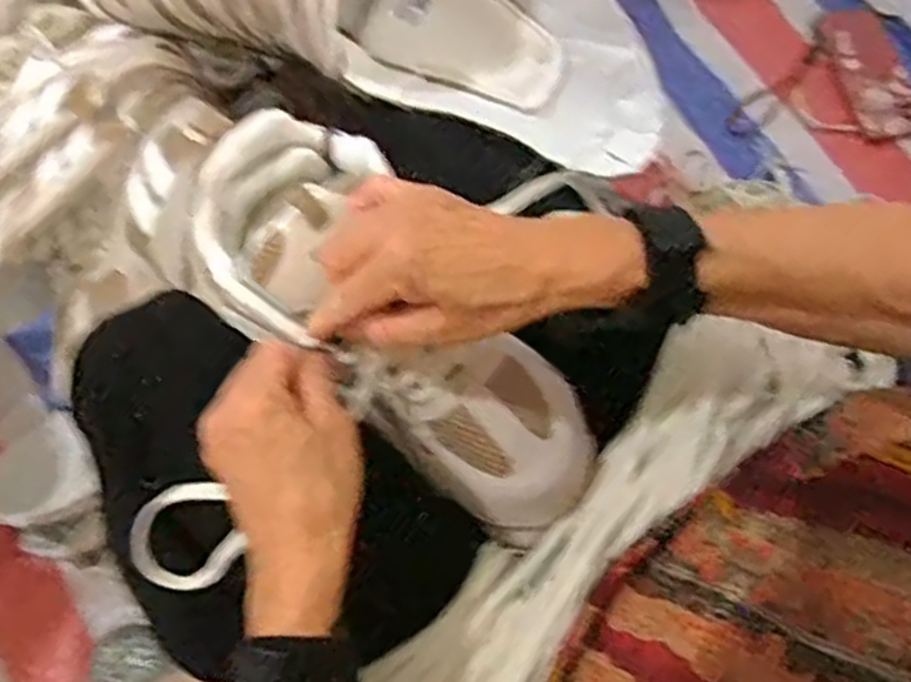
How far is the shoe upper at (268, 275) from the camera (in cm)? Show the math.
Opposite edges: (241, 121), (528, 545)
Real size ~ 27.1 cm
Apparent size = sqrt((528 - 241)**2 + (545 - 121)**2) = 512 px
Focal length ~ 850 px
Distance = focal length * real size / apparent size = 850 * 27.1 / 512 = 45.0 cm
